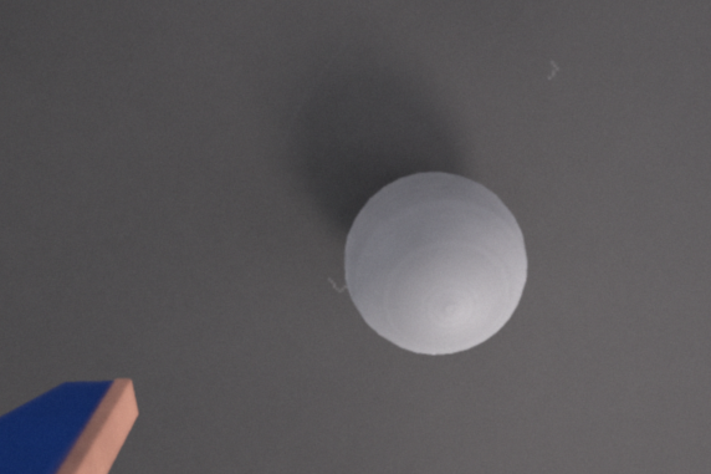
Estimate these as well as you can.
Wrist camera up/down from the gripper's centerline toward the ball:
Up
tool tip to the surface at <131, 234> along axis:
5.9 cm
left/right shift for the surface at <131, 234>:
7.1 cm left
